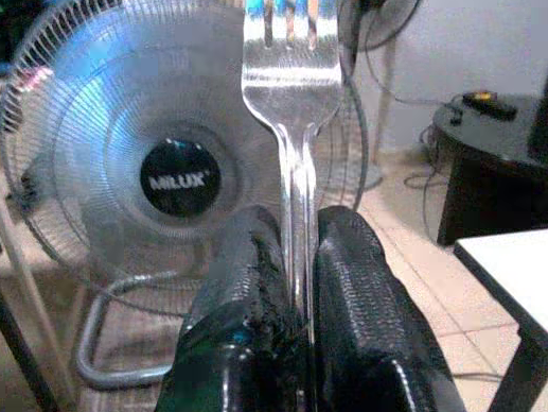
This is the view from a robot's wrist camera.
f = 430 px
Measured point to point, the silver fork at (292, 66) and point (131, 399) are fifty-five centimetres apart.
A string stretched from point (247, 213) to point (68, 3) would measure thirty-seven centimetres.
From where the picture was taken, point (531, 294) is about thirty-seven centimetres away.
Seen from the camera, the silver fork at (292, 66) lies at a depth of eleven centimetres.
